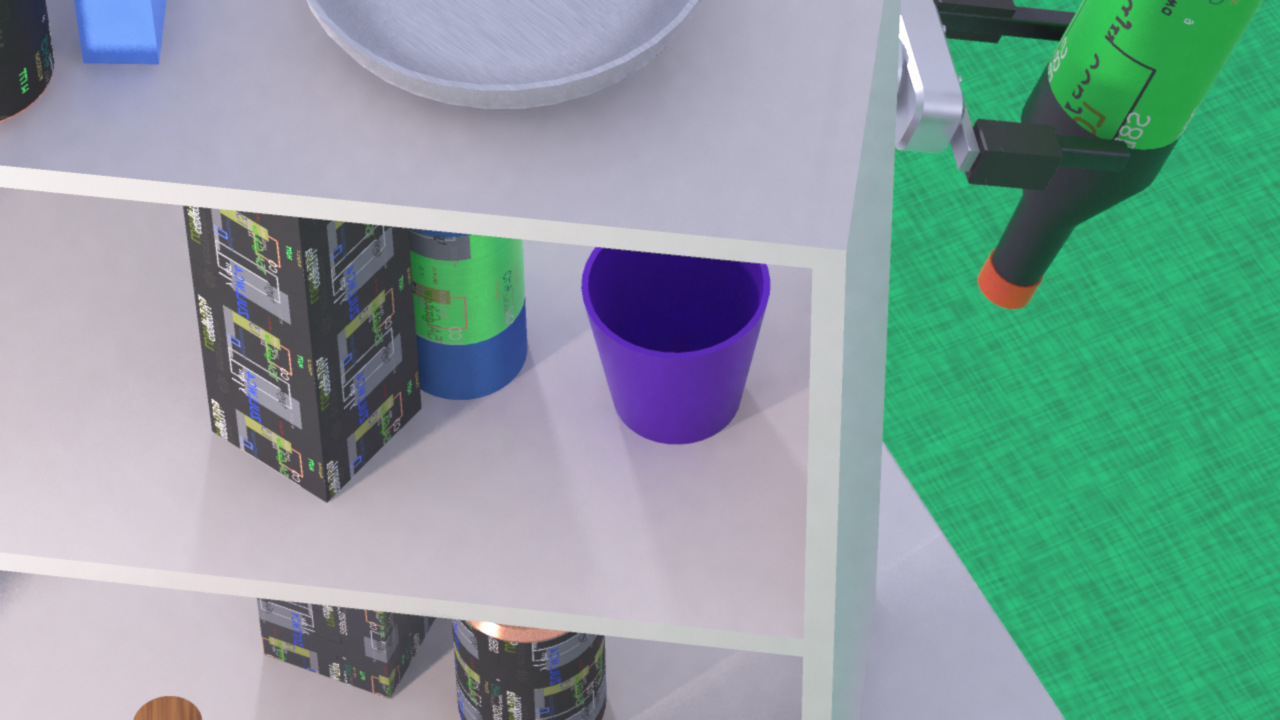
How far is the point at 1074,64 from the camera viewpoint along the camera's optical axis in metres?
2.451

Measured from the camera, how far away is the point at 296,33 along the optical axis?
203.4 cm

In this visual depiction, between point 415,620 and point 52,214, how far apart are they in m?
0.296

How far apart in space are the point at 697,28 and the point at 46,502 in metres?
0.398

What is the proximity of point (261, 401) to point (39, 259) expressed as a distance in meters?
0.174

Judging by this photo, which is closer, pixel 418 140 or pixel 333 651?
pixel 418 140

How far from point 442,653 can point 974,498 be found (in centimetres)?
118.8

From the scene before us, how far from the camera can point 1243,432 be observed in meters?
3.663

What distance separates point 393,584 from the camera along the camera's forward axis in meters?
2.189

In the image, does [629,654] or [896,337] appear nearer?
[629,654]

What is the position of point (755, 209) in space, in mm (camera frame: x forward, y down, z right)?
(1972, -60, 46)

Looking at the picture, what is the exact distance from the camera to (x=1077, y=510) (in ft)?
11.877

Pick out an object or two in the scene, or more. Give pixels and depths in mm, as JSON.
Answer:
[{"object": "bottle", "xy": [1111, 96], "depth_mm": 2441}]

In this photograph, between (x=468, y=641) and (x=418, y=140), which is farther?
(x=468, y=641)

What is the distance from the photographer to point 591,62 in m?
2.015

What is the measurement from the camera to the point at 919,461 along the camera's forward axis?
3.650m

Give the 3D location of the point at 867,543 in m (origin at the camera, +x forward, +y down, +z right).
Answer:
(2.380, 0.088, 0.109)

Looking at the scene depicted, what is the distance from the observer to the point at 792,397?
7.388 ft
